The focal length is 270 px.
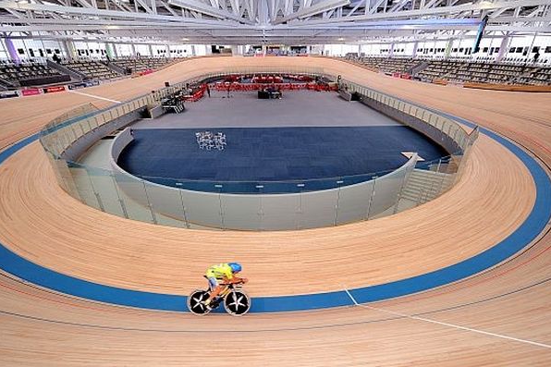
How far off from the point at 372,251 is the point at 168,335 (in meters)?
3.47

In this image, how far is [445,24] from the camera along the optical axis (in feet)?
54.5

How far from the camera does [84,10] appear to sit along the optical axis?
11860 mm

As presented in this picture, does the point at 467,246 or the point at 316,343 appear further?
the point at 467,246

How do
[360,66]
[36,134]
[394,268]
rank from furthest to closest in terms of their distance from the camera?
[360,66] > [36,134] > [394,268]

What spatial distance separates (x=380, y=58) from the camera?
52615 mm

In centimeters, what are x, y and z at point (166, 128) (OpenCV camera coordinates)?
(-678, -341, 1710)

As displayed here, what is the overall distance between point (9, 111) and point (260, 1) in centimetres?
1459

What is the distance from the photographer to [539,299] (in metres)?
3.47

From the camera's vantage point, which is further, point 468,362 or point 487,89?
point 487,89

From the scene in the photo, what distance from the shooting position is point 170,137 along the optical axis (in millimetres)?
15541

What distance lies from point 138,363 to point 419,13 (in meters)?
15.6

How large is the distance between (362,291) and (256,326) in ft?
5.63

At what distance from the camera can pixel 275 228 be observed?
639 cm

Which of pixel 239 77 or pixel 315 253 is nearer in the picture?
pixel 315 253

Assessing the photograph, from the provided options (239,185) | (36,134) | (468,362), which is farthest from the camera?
(36,134)

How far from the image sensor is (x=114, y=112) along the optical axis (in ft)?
51.9

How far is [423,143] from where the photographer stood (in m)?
14.6

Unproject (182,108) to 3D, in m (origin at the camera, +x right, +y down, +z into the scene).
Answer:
(-7.39, -5.96, 21.79)

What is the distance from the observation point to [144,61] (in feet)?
165

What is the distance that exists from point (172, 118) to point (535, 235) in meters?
19.7

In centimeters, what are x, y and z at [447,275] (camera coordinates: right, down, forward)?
(275, 147, 437)

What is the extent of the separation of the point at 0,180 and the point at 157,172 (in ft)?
15.5
